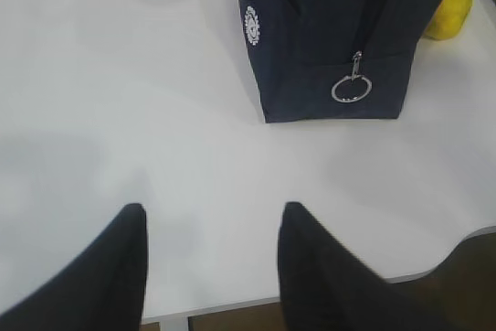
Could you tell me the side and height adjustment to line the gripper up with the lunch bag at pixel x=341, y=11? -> 8.8 cm to the right, 3.2 cm up
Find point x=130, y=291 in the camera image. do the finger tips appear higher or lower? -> higher
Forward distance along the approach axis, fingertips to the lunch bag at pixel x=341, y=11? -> 21.1 cm
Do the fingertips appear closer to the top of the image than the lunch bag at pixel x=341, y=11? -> no
